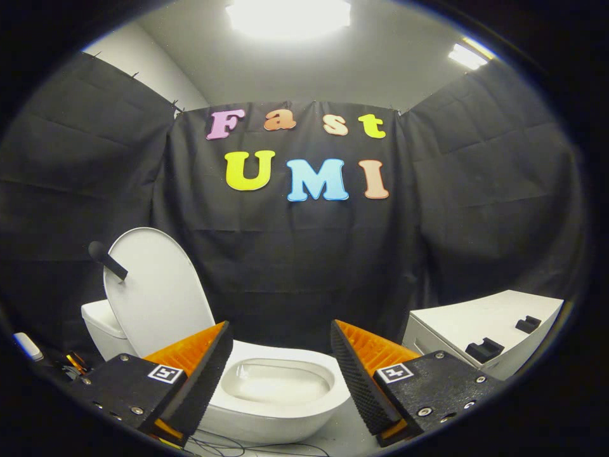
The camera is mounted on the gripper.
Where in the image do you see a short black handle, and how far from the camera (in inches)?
(107, 261), 10.4 in
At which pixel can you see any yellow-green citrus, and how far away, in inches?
Not in frame.
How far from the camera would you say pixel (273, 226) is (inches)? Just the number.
47.6
